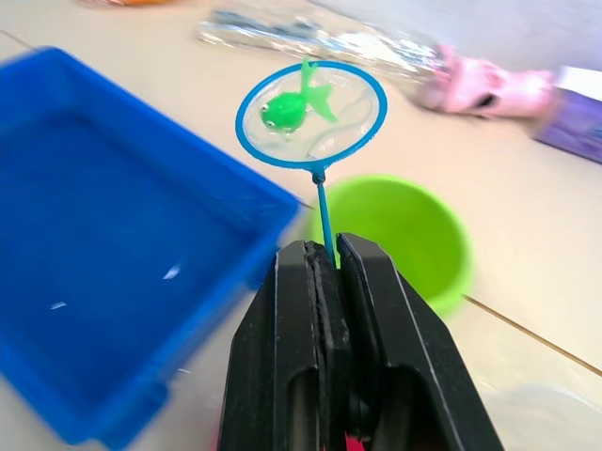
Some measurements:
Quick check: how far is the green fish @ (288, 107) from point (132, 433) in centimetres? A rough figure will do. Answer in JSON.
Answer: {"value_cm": 21}
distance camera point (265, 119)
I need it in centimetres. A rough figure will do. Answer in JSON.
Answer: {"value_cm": 18}
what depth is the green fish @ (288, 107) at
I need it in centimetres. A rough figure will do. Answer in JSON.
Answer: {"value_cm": 18}
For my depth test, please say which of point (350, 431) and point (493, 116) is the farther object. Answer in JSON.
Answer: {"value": "point (493, 116)"}
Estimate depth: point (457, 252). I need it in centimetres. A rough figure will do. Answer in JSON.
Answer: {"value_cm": 27}
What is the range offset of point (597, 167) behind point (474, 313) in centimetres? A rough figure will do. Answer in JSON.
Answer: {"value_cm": 12}
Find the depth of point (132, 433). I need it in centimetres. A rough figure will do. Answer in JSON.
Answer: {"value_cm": 22}
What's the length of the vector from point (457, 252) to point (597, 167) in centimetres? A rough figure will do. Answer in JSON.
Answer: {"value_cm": 31}
